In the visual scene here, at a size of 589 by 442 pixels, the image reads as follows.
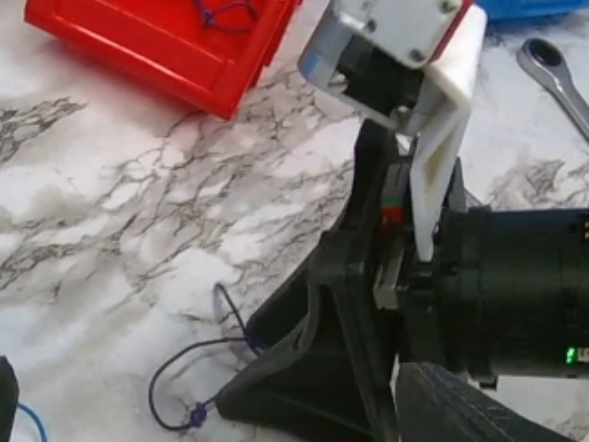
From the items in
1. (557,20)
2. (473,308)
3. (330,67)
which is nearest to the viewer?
(330,67)

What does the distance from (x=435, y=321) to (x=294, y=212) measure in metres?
0.177

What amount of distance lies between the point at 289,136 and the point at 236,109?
49 millimetres

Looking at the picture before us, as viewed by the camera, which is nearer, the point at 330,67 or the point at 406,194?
the point at 330,67

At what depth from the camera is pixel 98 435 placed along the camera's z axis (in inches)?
11.11

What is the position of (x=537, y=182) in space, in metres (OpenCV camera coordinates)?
(0.152, -0.023, 0.464)

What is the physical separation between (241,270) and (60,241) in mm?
89

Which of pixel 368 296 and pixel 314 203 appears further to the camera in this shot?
pixel 314 203

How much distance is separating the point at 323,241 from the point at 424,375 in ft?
0.287

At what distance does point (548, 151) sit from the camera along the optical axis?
485mm

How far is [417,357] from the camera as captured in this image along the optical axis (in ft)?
0.744

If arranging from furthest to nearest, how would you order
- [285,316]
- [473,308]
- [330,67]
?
[285,316] > [473,308] > [330,67]

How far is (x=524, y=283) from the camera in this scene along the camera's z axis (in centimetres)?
21.7

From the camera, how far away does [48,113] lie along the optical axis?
368 mm

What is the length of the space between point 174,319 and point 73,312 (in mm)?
46

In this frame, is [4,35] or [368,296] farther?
[4,35]

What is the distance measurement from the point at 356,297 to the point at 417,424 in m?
0.076

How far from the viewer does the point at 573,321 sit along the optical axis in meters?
0.214

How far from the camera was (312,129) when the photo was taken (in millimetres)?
424

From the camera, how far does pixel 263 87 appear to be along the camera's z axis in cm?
43.1

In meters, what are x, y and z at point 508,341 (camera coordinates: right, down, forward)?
(0.066, 0.038, 0.221)

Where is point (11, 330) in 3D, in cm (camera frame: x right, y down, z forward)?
(-12.2, 4.7, 29.5)

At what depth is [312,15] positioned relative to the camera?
1.591 feet
